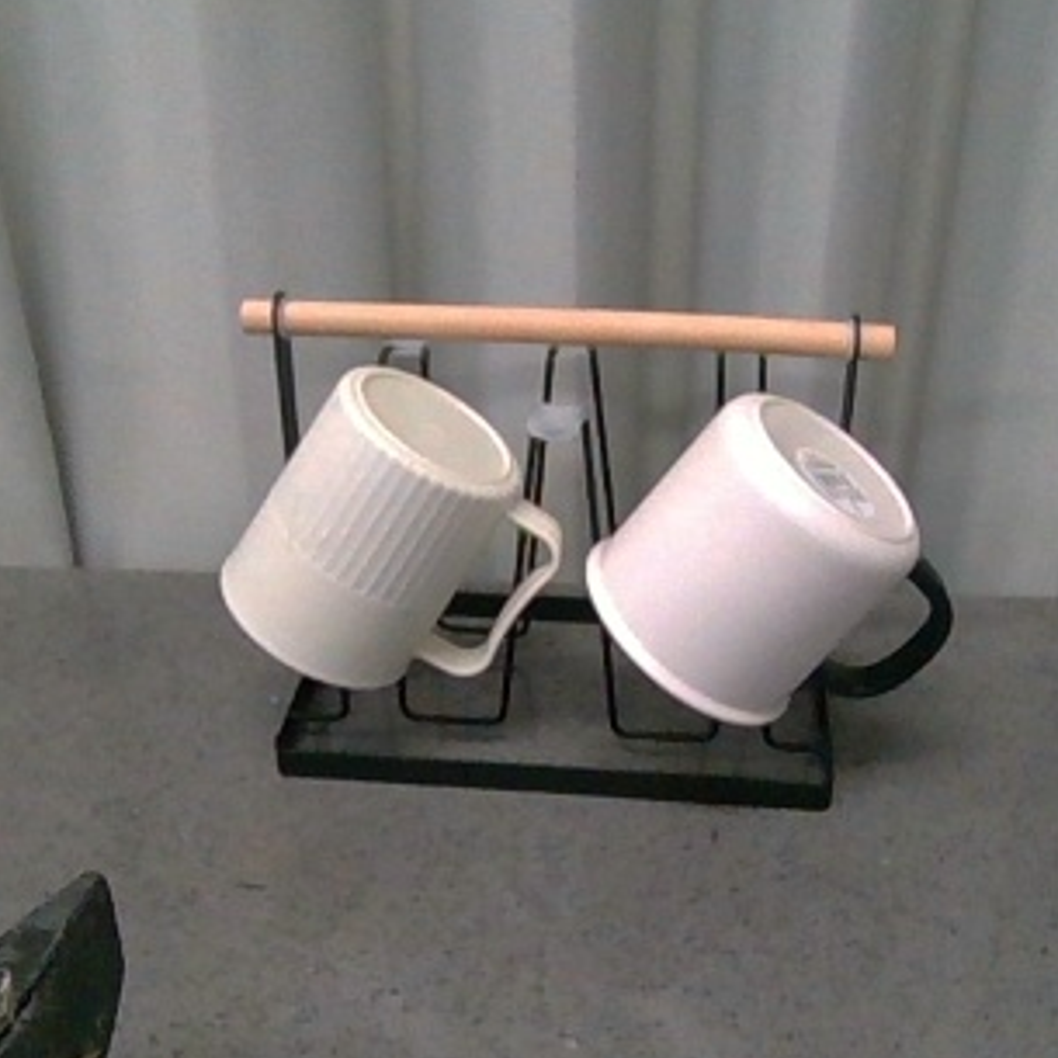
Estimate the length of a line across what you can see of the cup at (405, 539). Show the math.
Actual span: about 11.7 cm
Opposite edges: (316, 679), (483, 419)
Span in the image = sqrt((483 - 316)^2 + (679 - 419)^2) = 309 px
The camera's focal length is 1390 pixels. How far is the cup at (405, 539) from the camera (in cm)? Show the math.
Depth = focal length * actual span / span in the image = 1390 * 11.7 / 309 = 52.6 cm
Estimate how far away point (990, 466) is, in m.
0.692
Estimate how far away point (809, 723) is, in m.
0.592
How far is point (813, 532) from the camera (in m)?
0.458
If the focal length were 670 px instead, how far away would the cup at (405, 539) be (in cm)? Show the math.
Depth = focal length * actual span / span in the image = 670 * 11.7 / 309 = 25.4 cm
